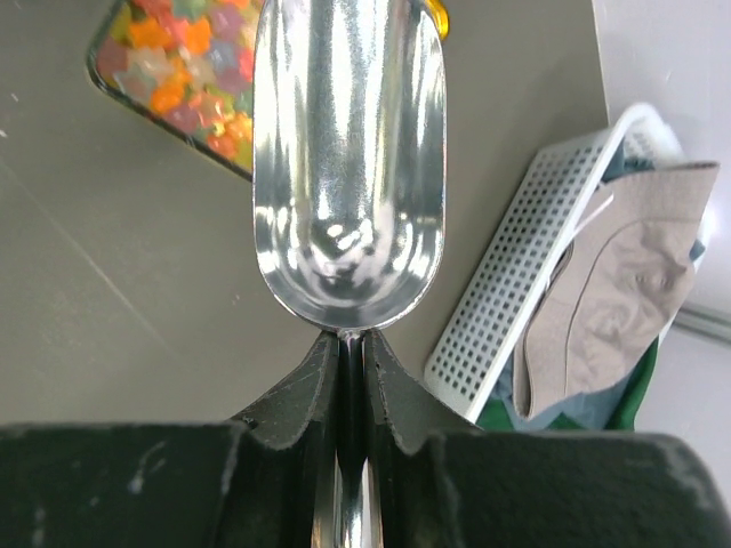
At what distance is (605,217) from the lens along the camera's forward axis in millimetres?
443

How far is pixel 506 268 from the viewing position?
41.6 centimetres

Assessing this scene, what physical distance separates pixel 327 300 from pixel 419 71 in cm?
5.9

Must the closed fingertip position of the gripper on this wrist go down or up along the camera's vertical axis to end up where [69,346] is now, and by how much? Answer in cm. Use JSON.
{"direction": "down", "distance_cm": 2.4}

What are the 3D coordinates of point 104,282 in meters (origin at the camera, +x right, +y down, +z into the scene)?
(-0.169, 0.003, 0.288)

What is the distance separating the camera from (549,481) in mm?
32

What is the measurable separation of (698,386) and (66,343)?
649mm

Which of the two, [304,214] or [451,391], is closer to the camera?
[304,214]

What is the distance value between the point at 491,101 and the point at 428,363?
0.263 metres

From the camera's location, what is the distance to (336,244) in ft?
0.361

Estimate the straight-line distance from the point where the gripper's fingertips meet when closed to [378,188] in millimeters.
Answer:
59

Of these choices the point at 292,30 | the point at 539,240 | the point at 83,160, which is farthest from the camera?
the point at 539,240

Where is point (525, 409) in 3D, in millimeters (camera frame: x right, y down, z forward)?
(153, 125, 424)

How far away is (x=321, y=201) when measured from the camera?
10.7 cm

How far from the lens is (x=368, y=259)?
4.44 inches

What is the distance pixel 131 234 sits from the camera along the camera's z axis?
0.289 meters

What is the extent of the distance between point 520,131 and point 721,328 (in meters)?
0.377

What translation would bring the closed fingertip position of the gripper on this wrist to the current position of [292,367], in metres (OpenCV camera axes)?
(-0.058, 0.056, 0.235)

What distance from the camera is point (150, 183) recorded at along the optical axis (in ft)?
0.941

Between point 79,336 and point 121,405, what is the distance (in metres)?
0.061

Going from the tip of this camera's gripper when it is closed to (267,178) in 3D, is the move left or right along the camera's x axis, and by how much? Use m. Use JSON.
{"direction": "left", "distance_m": 0.020}

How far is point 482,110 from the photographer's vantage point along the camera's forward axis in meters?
0.419

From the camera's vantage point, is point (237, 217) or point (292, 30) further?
point (237, 217)

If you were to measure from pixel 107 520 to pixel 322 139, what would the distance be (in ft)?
0.290

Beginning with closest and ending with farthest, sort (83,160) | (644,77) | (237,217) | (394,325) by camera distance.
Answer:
(83,160)
(237,217)
(394,325)
(644,77)

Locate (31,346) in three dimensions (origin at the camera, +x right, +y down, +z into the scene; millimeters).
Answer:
(-208, 43, 276)

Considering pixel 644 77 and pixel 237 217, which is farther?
pixel 644 77
